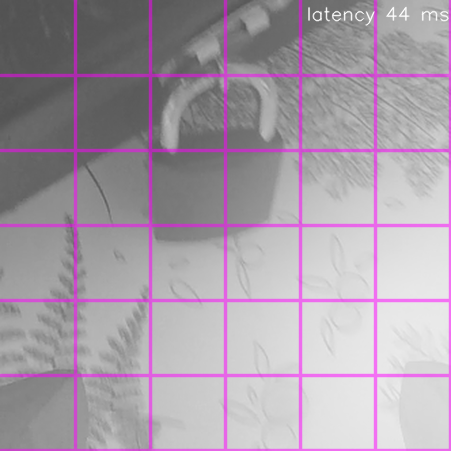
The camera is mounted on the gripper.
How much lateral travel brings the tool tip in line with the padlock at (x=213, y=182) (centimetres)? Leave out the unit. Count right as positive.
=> -0.7
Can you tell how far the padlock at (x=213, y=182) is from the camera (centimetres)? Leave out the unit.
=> 12.3
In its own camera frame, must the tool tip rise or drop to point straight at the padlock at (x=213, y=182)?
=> up
